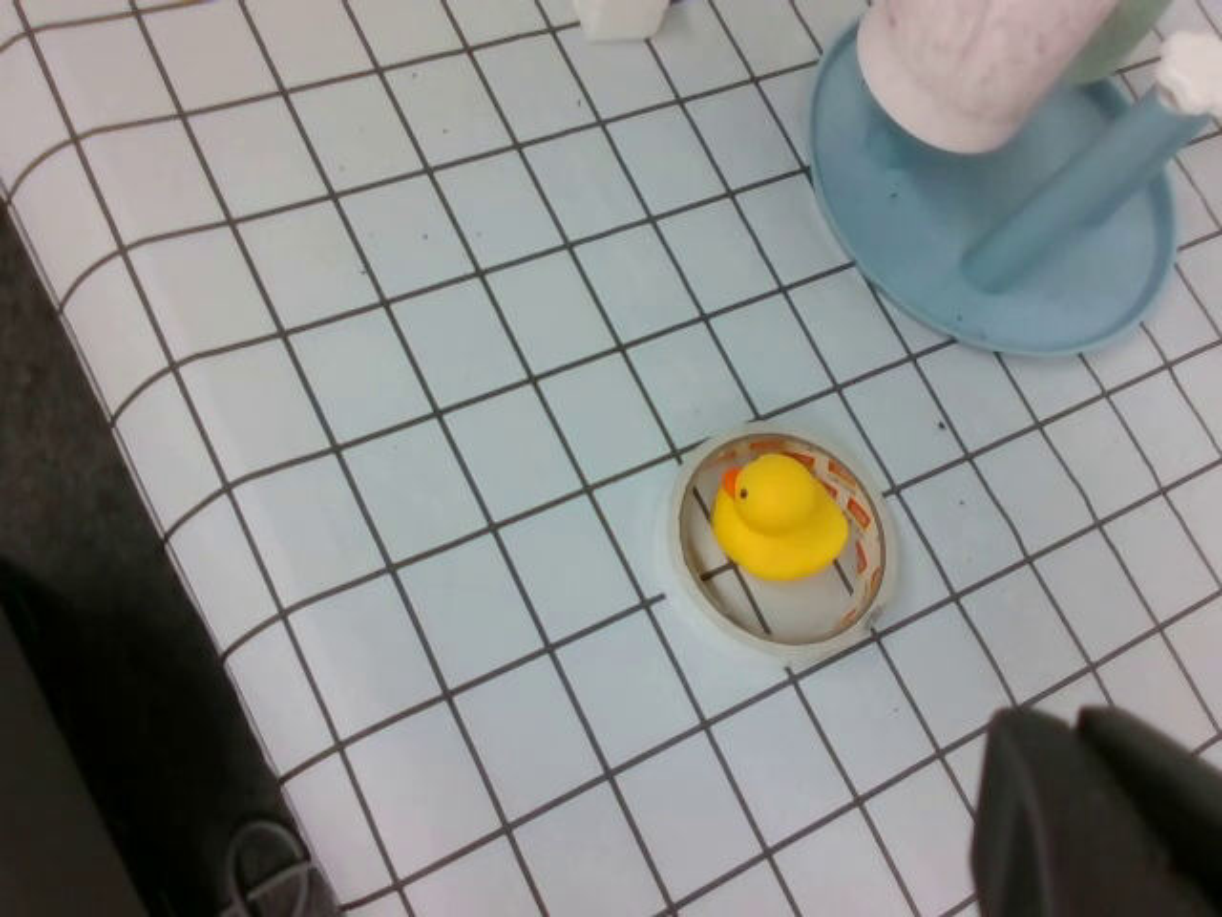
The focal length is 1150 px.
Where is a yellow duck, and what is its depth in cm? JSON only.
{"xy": [778, 524], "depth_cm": 41.1}
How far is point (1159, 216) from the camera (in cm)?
54.8
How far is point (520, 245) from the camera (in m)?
0.461
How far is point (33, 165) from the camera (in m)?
0.430
